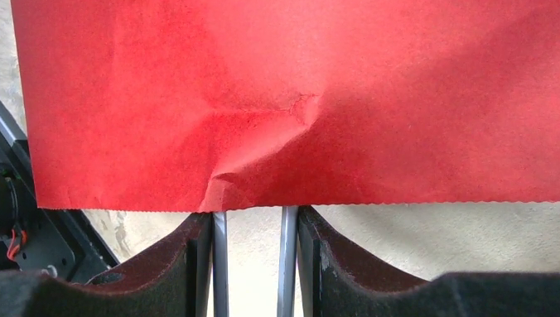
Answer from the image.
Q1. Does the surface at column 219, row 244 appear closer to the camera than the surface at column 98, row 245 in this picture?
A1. yes

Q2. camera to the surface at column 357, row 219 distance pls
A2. 7.5 inches

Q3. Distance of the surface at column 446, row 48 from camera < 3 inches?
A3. no

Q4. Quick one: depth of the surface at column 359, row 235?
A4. 7.5 inches

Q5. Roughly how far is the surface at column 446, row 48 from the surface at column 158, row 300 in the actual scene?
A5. 4.1 inches

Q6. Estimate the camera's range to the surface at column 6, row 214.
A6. 11.2 inches

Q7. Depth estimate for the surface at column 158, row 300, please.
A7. 2.4 inches

